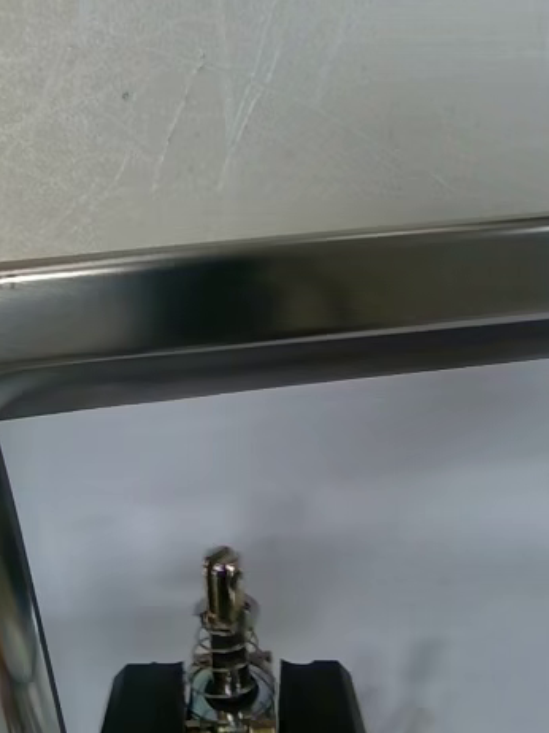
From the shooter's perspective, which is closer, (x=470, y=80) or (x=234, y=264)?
(x=234, y=264)

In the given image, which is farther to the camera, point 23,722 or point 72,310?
point 23,722

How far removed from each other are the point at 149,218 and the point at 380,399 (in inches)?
1.99

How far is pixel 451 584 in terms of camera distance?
0.127 m

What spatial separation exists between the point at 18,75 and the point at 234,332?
0.179 feet

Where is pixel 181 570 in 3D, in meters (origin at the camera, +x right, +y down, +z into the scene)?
(-0.018, 0.039, 0.116)

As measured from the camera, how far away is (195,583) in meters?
0.117

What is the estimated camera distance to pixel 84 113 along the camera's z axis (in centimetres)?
9.5

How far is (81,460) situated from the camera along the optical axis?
0.107m

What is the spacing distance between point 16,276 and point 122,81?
42mm

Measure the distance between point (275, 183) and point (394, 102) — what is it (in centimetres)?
2.3

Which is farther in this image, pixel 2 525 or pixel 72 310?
pixel 2 525

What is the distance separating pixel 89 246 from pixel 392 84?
0.055 m

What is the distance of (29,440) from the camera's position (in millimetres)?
104

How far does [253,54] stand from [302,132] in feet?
0.045

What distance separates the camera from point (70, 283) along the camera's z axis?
0.070m

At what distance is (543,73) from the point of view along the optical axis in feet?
0.342

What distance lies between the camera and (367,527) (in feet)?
0.394

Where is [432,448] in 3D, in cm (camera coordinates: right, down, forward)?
(2.9, 1.5, 11.8)

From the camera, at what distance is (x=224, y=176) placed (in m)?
0.100

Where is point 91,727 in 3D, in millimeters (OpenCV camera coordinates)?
(-38, 74, 123)
